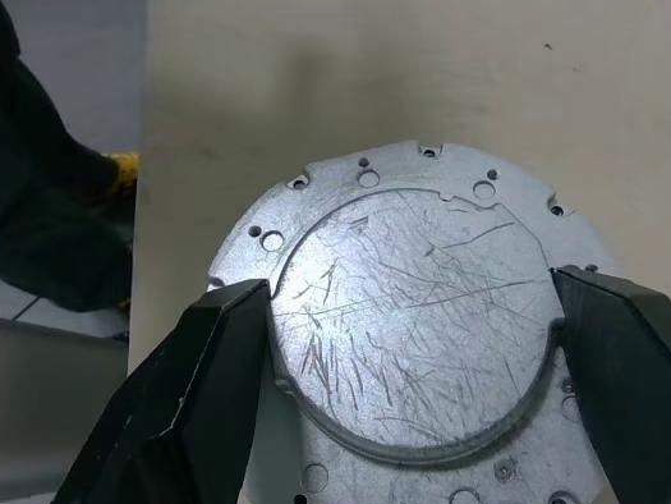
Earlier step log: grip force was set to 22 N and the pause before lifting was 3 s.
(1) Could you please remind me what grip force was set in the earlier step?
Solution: 22 N
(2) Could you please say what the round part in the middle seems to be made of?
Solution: It seems to be made of metal.
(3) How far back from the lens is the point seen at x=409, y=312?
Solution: 9.6 centimeters or so.
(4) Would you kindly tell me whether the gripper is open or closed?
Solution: The gripper is open, with its two fingers spread well apart.
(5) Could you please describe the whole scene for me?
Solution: A round, silvery part with a scratched raised centre and small holes around its rim sits between two black gripper fingers. Beneath it is a plain beige surface. Off to the left, past the edge of that surface, there are dark shapes, a bit of yellow and a tiled floor.
